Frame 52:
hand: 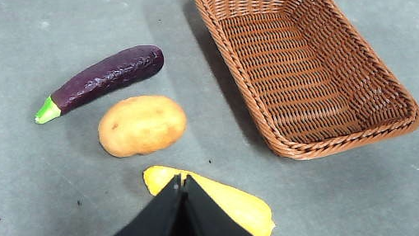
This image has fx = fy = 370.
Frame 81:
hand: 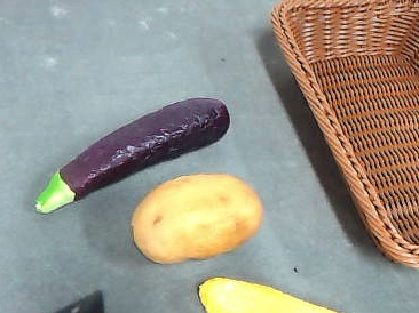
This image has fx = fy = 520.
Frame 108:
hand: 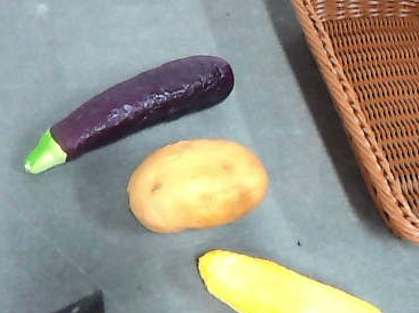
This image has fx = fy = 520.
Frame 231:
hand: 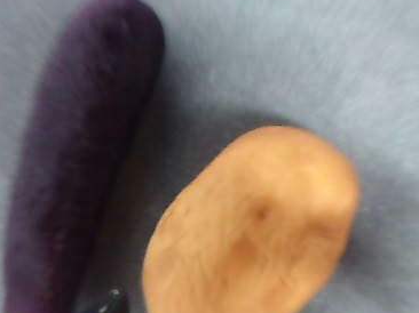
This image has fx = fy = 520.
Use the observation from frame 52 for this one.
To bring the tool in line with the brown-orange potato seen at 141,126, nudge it left.
